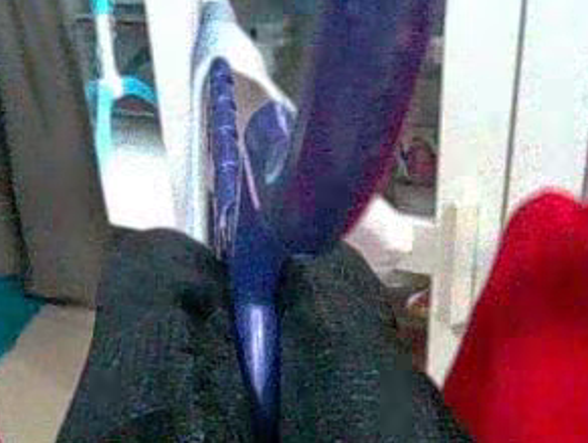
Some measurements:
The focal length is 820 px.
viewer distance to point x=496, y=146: 80.5 cm.
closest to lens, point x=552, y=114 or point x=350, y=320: Point x=350, y=320.
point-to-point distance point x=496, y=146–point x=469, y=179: 4.2 cm.
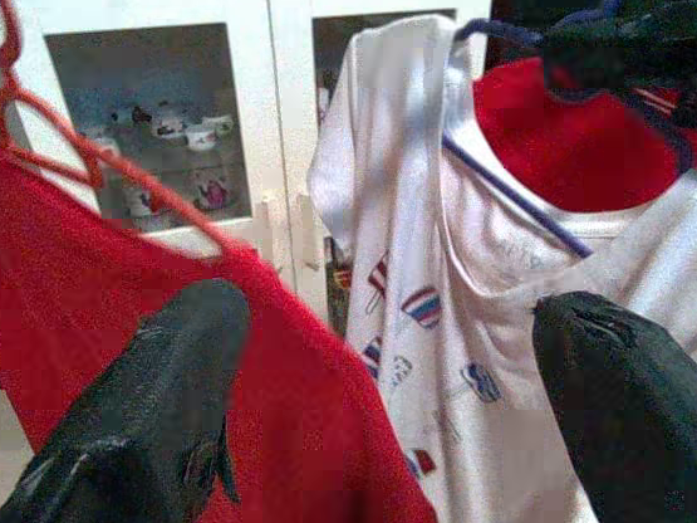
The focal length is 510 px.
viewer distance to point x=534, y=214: 31.9 cm.
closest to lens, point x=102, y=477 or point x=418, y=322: Point x=102, y=477.
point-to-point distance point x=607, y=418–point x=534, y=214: 26.0 cm.
